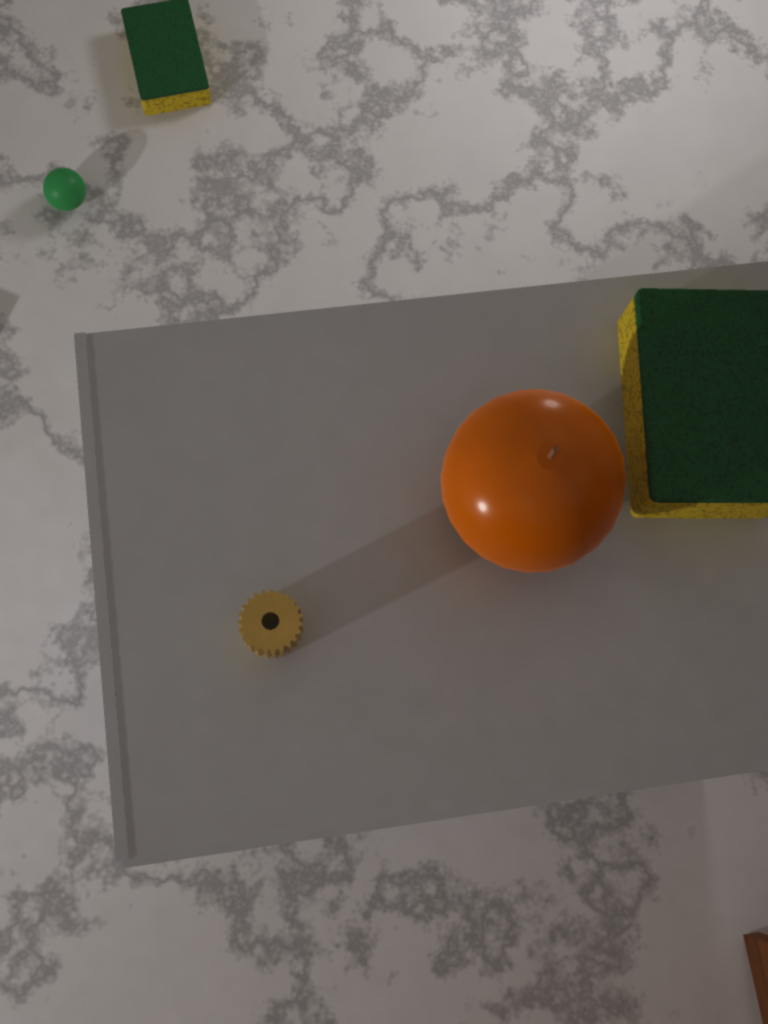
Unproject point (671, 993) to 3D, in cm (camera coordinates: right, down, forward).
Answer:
(24.1, 40.4, 88.9)

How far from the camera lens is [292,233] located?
3.407 ft

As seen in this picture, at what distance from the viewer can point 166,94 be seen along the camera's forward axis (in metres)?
1.034

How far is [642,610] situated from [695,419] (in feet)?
0.307

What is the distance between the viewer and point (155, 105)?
1.046 meters

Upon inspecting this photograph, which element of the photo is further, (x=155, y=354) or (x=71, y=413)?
(x=71, y=413)

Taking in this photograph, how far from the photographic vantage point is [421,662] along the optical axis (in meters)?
0.493

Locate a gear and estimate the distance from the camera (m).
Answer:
(266, 612), 0.472 m

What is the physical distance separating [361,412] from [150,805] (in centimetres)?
20.8

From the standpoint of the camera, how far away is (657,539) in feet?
1.690

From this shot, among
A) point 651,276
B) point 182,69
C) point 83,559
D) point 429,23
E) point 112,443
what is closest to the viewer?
point 112,443

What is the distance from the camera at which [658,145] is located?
3.569 feet

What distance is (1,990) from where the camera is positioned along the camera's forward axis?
858 mm

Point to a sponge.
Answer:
[166, 56]

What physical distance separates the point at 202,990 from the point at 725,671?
57.5 centimetres

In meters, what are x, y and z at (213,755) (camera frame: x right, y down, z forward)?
(-0.077, 0.110, 0.478)

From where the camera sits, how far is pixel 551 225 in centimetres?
105.8

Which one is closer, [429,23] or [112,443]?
[112,443]

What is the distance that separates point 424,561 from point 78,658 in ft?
1.706
